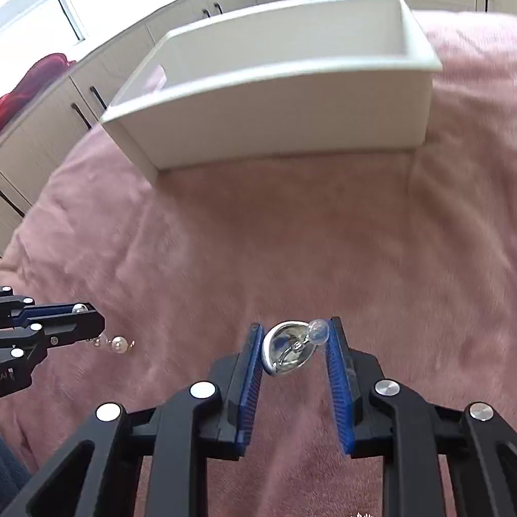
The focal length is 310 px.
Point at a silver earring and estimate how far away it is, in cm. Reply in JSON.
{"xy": [289, 353], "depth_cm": 10.9}
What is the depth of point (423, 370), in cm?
16.7
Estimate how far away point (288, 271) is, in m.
0.221
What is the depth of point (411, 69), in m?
0.180
